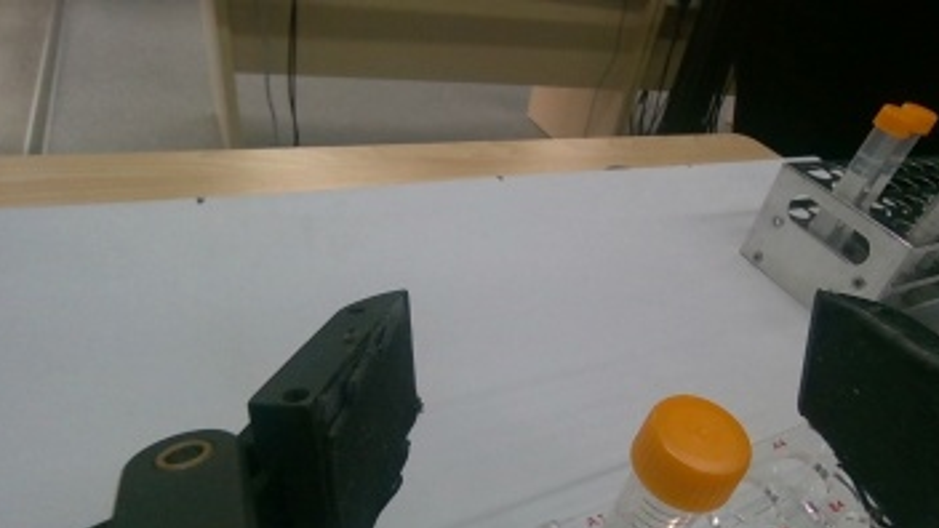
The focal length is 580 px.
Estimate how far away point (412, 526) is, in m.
0.21
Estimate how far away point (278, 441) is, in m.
0.07
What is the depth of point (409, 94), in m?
2.36
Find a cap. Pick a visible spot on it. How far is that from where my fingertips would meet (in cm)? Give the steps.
Where the fingertips would meet: pixel (600, 330), depth ≈ 11.2 cm
Cap: pixel (692, 454), depth ≈ 10.6 cm
Forward = object depth − fingertip depth = 10.6 − 11.2 = -0.6 cm
Right of the fingertips ≈ 1.6 cm
Down from the fingertips ≈ 2.3 cm
Total distance = √(forward² + right² + down²) = √((-0.6)² + 1.6² + 2.3²) = 2.9 cm
